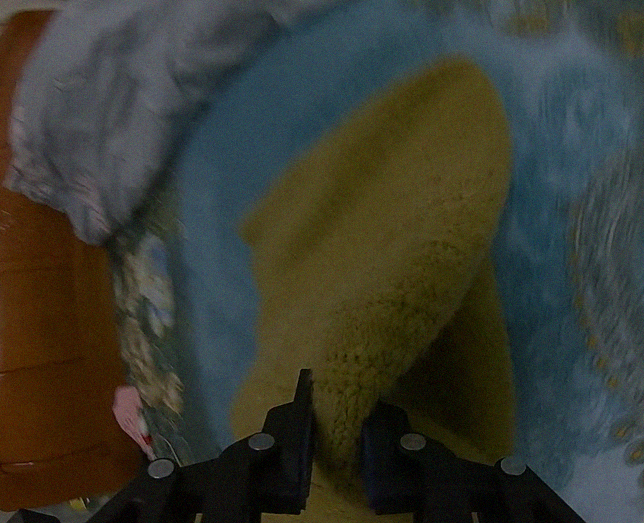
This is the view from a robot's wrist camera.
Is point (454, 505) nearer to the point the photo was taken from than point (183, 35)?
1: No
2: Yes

2

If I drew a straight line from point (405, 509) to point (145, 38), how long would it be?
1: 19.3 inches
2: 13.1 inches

1

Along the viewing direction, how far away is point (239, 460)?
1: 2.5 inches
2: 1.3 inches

1

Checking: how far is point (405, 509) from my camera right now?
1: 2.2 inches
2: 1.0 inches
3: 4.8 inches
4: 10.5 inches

1

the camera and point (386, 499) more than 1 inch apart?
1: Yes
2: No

1

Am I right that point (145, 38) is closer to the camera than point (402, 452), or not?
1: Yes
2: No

2

